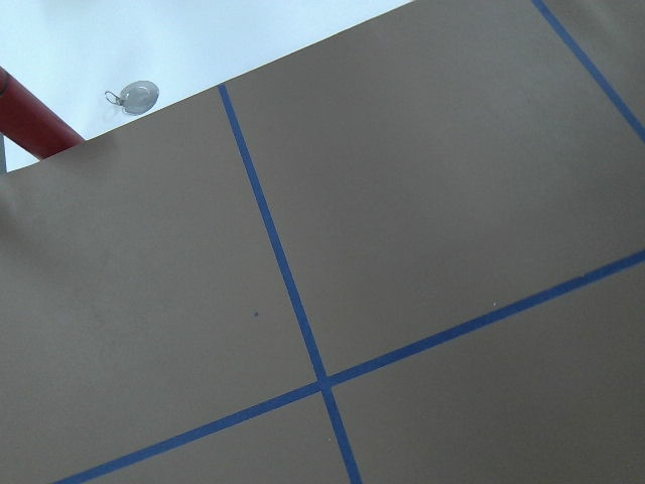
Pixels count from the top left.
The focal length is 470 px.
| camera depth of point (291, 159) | 0.548m |
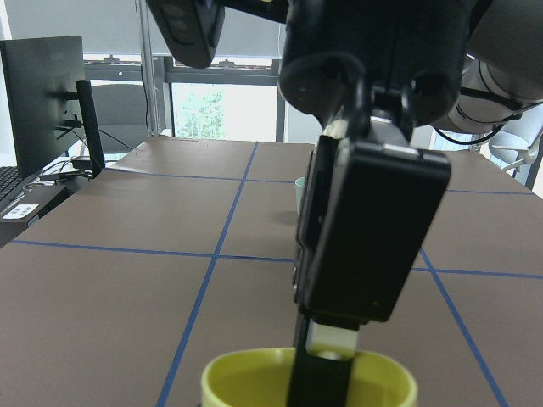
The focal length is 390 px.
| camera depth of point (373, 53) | 0.139m |
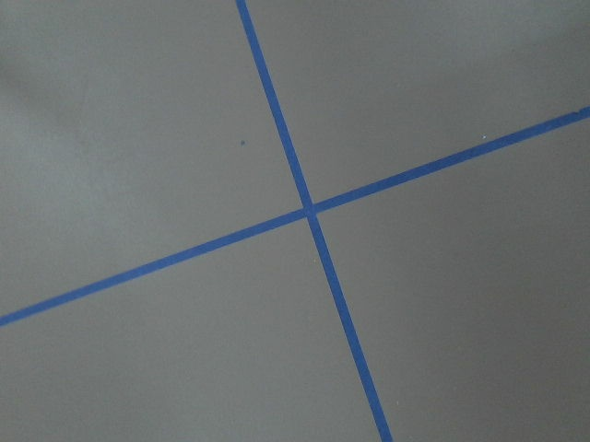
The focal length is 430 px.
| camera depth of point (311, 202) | 0.431m |
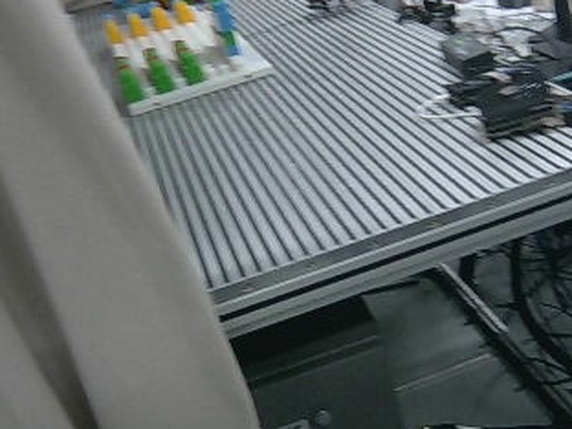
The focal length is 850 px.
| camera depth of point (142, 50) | 1.938m |
